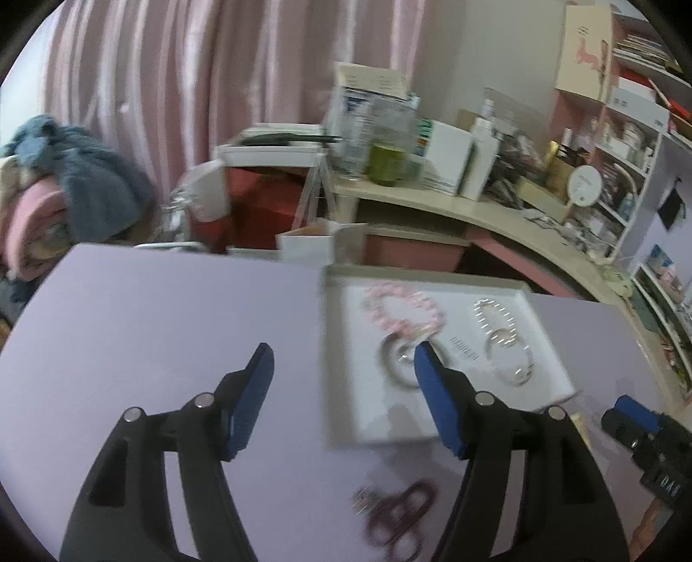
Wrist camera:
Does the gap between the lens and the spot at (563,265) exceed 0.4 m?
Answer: yes
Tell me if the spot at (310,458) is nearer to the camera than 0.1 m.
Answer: no
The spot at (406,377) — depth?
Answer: It's roughly 0.230 m from the lens.
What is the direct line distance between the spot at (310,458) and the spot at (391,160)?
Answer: Straight line: 0.589 m.
